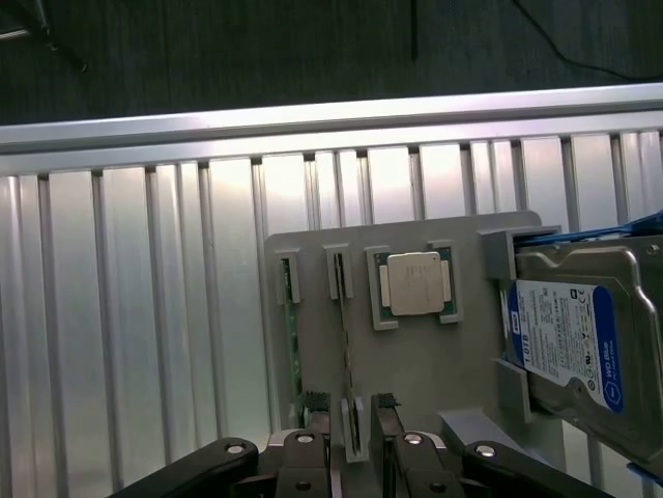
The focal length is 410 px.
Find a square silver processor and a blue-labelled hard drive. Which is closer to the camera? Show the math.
Square silver processor: at (415, 281), depth ≈ 28.6 cm
Blue-labelled hard drive: at (564, 348), depth ≈ 22.2 cm
Compare the depths: 22.2 < 28.6
Closer: blue-labelled hard drive
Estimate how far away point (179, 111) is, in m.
1.143
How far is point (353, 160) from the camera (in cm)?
31.0
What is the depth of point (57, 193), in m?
0.301
